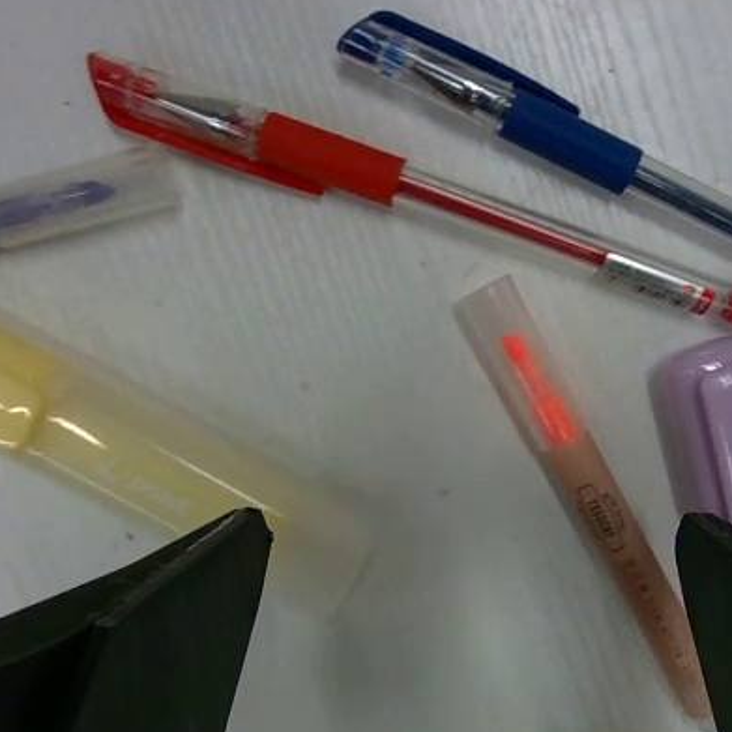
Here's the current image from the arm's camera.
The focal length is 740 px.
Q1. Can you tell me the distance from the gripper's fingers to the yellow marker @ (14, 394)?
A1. 0.096m.

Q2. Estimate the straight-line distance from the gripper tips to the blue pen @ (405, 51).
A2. 0.096m.

